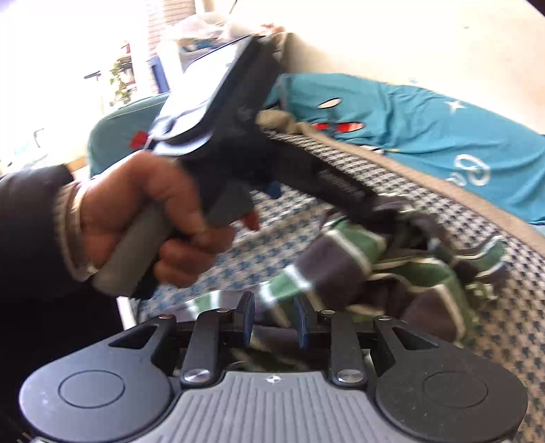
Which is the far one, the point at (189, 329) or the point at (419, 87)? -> the point at (419, 87)
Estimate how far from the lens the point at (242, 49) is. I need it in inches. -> ~4.9 in
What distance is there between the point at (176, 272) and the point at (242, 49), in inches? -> ~5.5 in
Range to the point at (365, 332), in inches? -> ~3.1 in
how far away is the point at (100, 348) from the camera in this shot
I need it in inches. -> ~2.3 in
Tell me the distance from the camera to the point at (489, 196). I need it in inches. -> ~13.6 in
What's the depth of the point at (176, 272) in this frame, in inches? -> ~6.0 in
